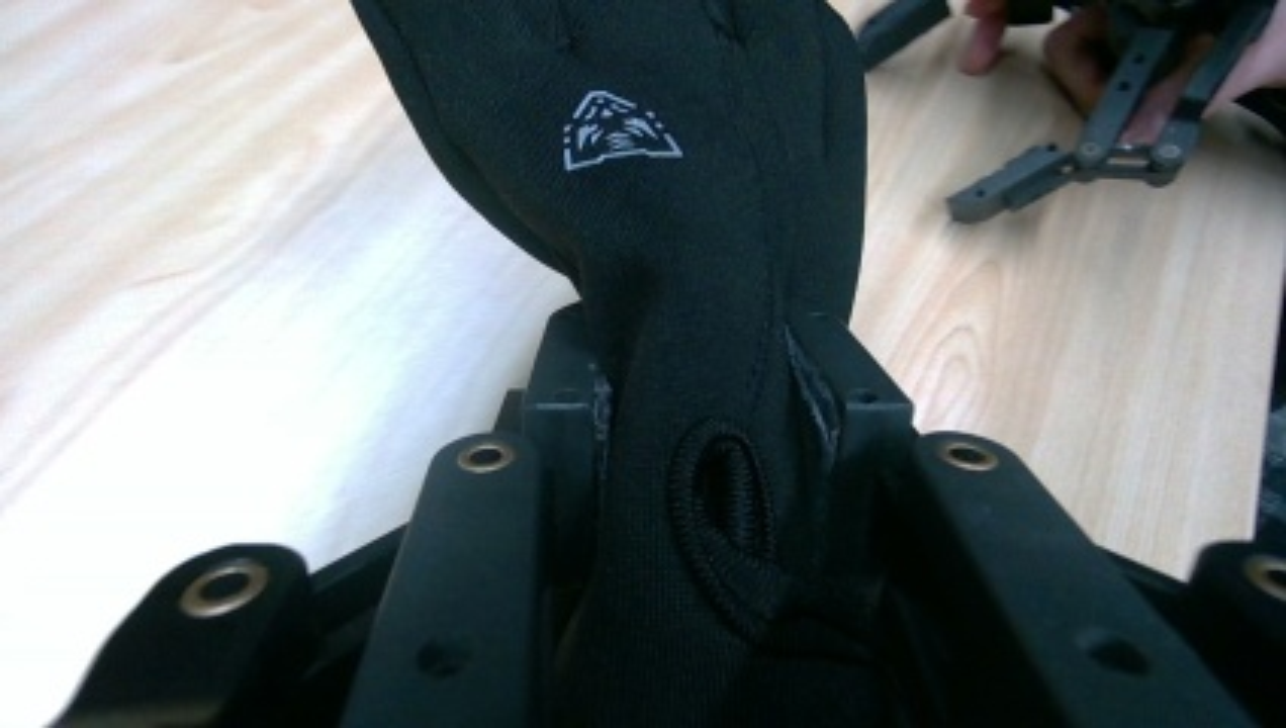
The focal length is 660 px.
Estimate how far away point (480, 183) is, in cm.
11.5
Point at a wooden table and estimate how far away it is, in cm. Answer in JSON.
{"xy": [228, 229], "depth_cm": 21.4}
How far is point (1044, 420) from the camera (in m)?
0.236
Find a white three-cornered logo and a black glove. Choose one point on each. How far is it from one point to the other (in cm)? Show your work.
White three-cornered logo: at (620, 128), depth ≈ 10.2 cm
Black glove: at (668, 229), depth ≈ 9.7 cm
Offset across the image ≈ 1.8 cm
Depth offset = 10.2 - 9.7 = 0.5 cm
Total distance = √(offset across the image² + depth offset²) = √(1.8² + 0.5²) = 1.9 cm
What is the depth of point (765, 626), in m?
0.080
